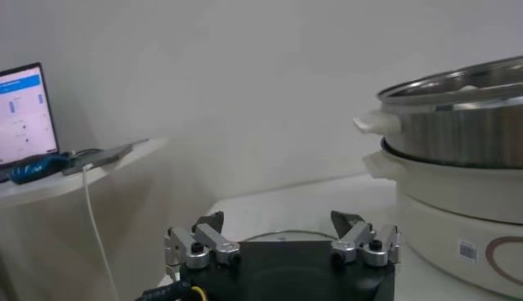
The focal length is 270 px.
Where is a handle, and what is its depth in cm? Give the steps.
Position in the image: (378, 123)
Edges: (353, 122), (400, 122)
Apparent span = 400 - 353 = 47 px
Physical span ≈ 5.8 cm
Distance = focal length * physical span / apparent span = 270 * 5.8 / 47 = 33.3 cm
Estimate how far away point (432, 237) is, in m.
0.312
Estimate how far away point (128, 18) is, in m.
0.670
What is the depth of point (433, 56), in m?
0.603
